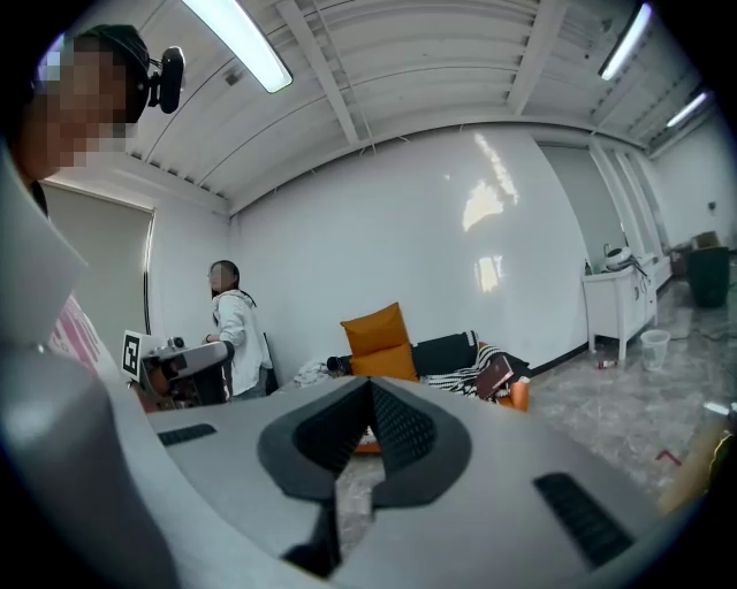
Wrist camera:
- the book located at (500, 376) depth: 0.730 m
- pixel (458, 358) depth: 1.244 m
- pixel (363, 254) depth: 1.539 m
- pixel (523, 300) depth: 1.231 m
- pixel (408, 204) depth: 1.454 m
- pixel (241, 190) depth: 1.681 m
